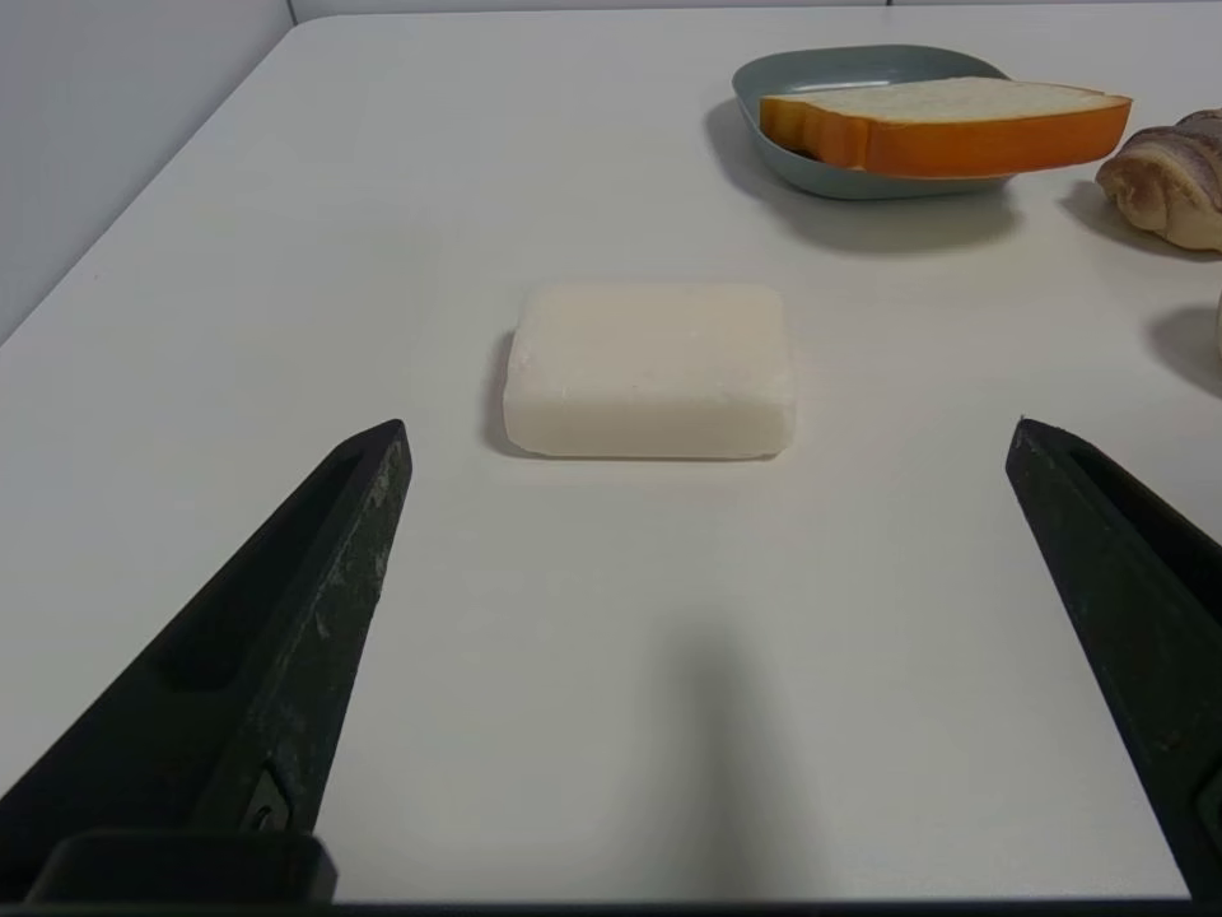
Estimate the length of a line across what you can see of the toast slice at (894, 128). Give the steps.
Physical size ≈ 14.4 cm
Edges: (764, 128), (1124, 128)
Size in the image = 1124 - 764 = 360 px
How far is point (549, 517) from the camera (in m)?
0.23
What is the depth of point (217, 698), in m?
0.07
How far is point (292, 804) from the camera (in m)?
0.08
